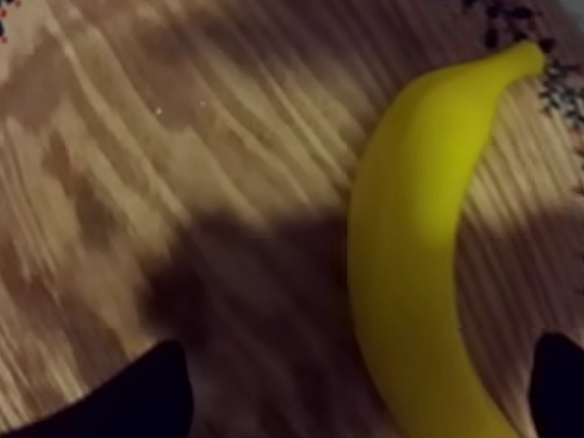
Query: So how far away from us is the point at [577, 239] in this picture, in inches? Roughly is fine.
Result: About 7 in
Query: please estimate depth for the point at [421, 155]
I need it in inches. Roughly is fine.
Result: About 6 in
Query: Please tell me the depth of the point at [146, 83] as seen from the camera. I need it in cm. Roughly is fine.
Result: About 18 cm
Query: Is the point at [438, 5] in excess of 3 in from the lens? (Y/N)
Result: Y
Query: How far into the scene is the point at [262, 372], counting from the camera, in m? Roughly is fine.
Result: About 0.19 m
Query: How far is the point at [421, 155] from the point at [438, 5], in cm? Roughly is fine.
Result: About 6 cm
